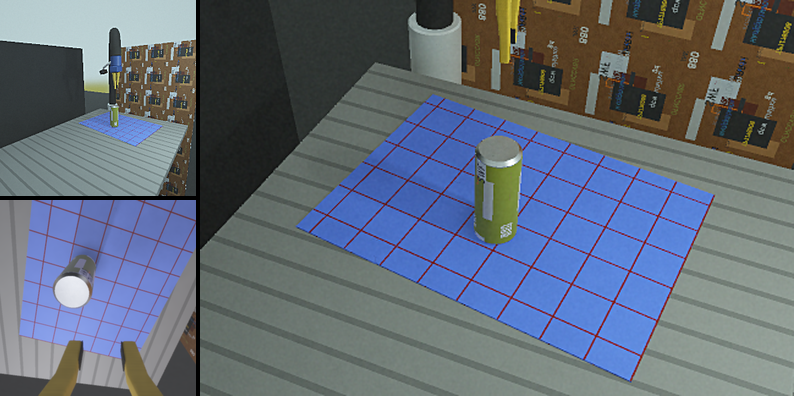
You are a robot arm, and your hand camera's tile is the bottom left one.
In the left-right direction, the can near 76,283 is displaced from the claw by 3.4 cm to the left.
The can near 76,283 appears at a camera distance of 20.0 cm.
